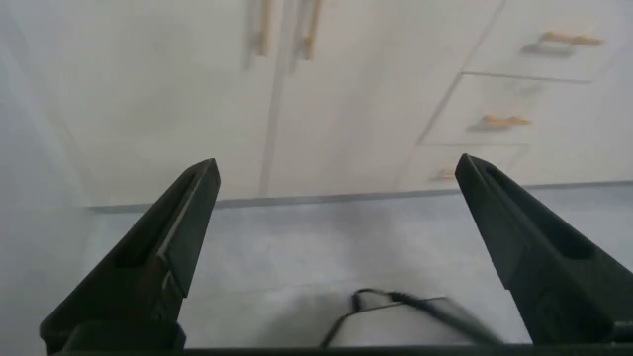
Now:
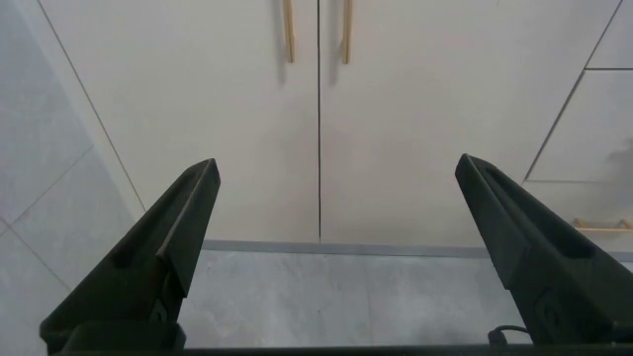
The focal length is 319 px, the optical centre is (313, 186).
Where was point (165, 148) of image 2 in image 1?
[119, 122]
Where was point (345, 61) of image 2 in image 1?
[307, 58]
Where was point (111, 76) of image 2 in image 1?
[62, 50]
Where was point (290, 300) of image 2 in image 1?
[237, 247]
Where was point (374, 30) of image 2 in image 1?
[330, 33]
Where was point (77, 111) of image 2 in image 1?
[10, 83]
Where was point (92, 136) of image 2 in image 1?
[28, 110]
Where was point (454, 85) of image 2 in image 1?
[382, 78]
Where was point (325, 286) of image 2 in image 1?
[265, 232]
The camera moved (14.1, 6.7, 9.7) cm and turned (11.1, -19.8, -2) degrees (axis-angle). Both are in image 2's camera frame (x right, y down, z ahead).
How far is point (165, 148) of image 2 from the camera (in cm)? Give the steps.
In image 1: (119, 122)
Lens distortion: small
Corrected for the turn = (119, 122) rotated by (-11.1, 19.8, 2) degrees = (251, 185)
Disparity in x = 251 - 165 = 86 px
Pixels from centre = 251 - 313 = -62 px
Depth = (focal length × move right - pixels from centre × move ahead) / disparity = (319 × 14.1 - (-62) × 9.7) / 86 = (4497.9 - (-601.4)) / 86 = 5099.3 / 86 = 59.3 cm
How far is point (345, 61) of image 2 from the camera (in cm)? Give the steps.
In image 1: (307, 58)
Lens distortion: small
Corrected for the turn = (307, 58) rotated by (-11.1, 19.8, 2) degrees = (422, 123)
Disparity in x = 422 - 345 = 77 px
Pixels from centre = 422 - 313 = 109 px
Depth = (focal length × move right - pixels from centre × move ahead) / disparity = (319 × 14.1 - 109 × 9.7) / 77 = (4497.9 - 1057.3) / 77 = 3440.6 / 77 = 44.7 cm
